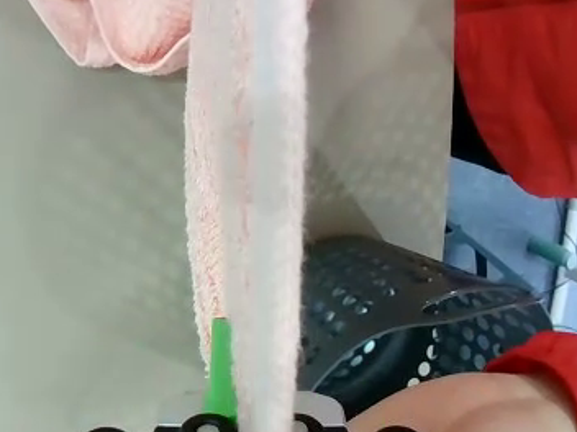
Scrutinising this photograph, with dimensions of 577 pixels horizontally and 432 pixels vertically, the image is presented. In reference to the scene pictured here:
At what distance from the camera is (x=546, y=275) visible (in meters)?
1.965

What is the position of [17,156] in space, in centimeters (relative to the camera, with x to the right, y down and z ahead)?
(-21.9, -4.8, 44.5)

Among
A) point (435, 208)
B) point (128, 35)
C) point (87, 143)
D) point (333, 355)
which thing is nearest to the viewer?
point (333, 355)

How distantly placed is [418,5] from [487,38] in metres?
0.077

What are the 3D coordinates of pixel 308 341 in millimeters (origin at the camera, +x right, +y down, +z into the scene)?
(15, 86, 404)

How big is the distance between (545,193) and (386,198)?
7.95 inches

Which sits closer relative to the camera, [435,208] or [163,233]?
[163,233]

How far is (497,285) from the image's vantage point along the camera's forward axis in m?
0.383

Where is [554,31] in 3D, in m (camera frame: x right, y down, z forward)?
(0.230, -0.154, 0.457)

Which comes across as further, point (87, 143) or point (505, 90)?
point (505, 90)

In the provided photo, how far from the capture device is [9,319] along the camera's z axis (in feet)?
1.571

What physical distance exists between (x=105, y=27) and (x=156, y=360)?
1.011 feet

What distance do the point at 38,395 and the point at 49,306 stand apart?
0.094 metres

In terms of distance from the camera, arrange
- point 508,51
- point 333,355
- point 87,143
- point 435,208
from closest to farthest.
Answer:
1. point 333,355
2. point 87,143
3. point 508,51
4. point 435,208

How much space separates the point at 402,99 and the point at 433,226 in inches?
5.51

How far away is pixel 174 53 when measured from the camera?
0.413m

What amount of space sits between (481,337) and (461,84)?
0.893 feet

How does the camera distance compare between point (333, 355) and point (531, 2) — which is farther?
point (531, 2)

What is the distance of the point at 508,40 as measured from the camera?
51.9 centimetres

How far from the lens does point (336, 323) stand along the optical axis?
396 millimetres

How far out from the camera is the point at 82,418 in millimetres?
529

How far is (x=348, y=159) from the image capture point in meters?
0.552

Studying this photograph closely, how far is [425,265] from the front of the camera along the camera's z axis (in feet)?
1.397
